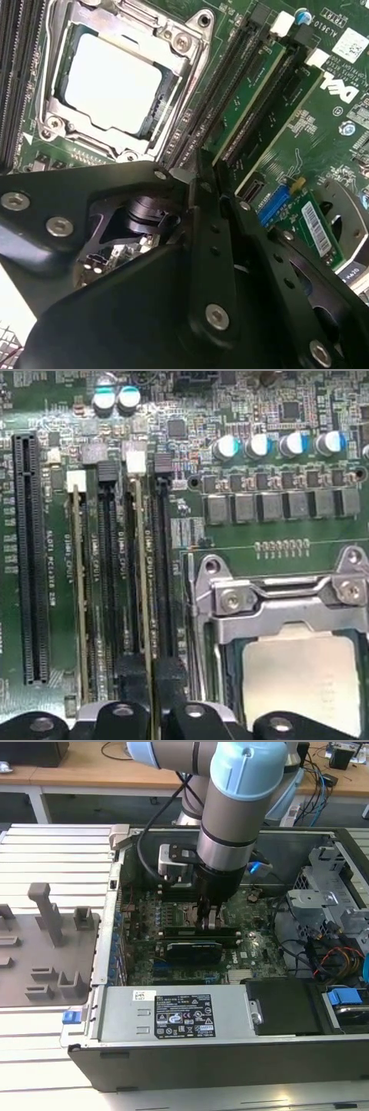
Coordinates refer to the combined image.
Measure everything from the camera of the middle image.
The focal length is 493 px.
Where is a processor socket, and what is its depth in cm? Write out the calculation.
Location: (305, 675)
Edge pixels: (243, 677), (358, 680)
Span in pixels = √((358 − 243)² + (680 − 677)²) = 115 px
True span ≈ 4.3 cm
Distance from the camera = focal length × true span / span in pixels = 493 × 4.3 / 115 = 18.4 cm
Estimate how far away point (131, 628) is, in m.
0.174
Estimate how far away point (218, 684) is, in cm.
18.1
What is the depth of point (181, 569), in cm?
18.6
